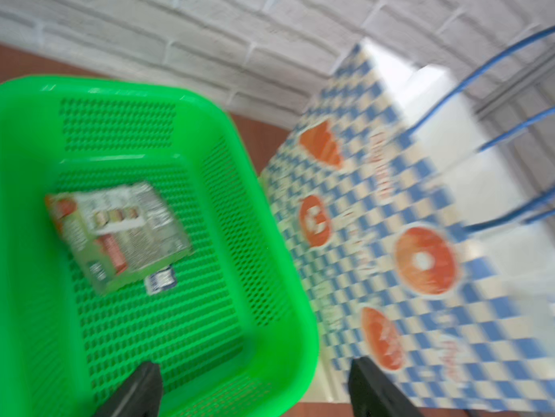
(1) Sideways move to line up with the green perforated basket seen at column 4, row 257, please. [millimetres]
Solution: Left 196 millimeters
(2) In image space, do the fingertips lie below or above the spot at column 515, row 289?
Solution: Below
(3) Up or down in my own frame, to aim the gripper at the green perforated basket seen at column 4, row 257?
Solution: Down
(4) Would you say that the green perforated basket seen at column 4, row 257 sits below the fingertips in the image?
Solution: No
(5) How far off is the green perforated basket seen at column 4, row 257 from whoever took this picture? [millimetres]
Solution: 208 millimeters
